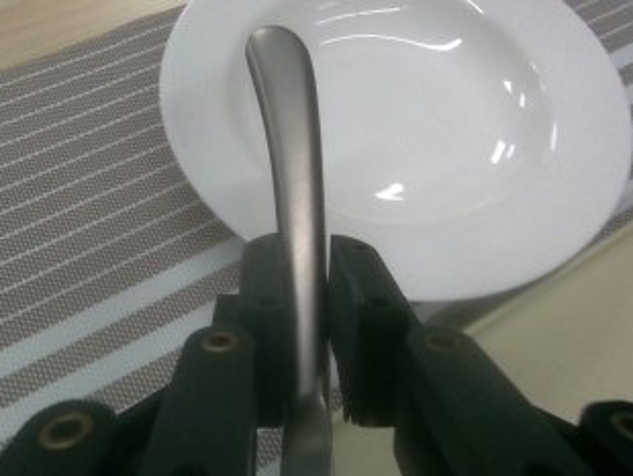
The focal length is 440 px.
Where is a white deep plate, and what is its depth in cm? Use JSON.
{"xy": [474, 111], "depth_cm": 22.6}
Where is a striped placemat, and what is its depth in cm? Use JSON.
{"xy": [64, 250], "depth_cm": 20.0}
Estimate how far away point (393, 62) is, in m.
0.24
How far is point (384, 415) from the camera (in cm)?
7.7
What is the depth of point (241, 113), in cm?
20.9
